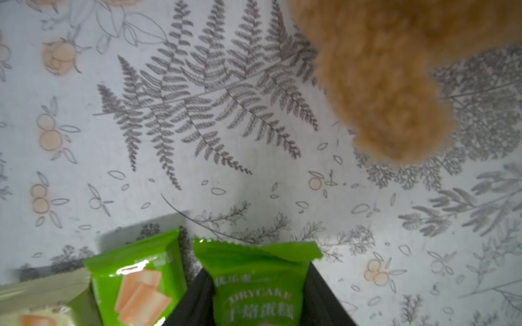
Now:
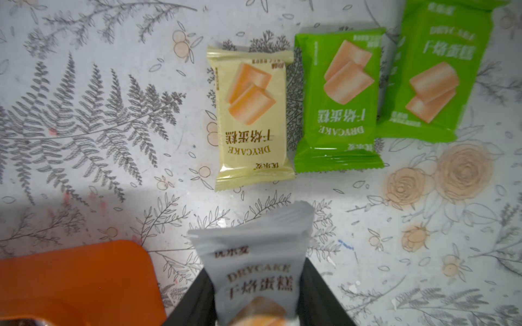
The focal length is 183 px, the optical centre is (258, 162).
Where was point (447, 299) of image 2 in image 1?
out of view
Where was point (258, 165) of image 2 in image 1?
out of view
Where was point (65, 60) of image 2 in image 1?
out of view
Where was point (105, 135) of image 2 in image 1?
out of view
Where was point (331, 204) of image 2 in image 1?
out of view
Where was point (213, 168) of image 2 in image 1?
out of view
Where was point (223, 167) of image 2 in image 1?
out of view
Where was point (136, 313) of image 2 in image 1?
out of view
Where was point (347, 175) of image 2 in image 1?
out of view
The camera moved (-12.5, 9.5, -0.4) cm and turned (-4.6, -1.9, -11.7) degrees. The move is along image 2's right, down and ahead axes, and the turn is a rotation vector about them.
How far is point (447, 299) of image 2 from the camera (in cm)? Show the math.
In image 1: out of view, so can't triangulate
Estimated depth ≈ 14.5 cm
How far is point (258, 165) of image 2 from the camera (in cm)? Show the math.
In image 1: out of view, so can't triangulate
Estimated depth ≈ 11.9 cm
